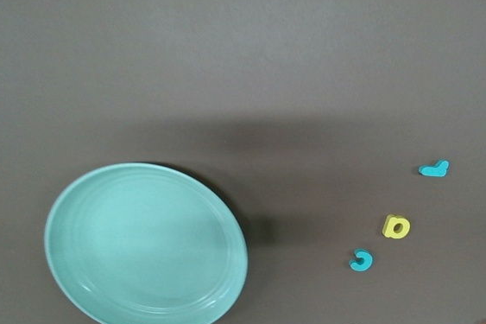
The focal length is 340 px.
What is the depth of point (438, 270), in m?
0.379
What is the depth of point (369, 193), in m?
0.342
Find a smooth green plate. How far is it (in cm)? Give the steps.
Position in the image: (146, 248)
Endpoints: (45, 231), (246, 267)
Apparent size = √((246 - 45)² + (267 - 231)²) = 204 px
Physical size ≈ 19.5 cm
Depth = focal length · physical size / apparent size = 340 · 19.5 / 204 = 32.5 cm
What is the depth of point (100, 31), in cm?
28.0
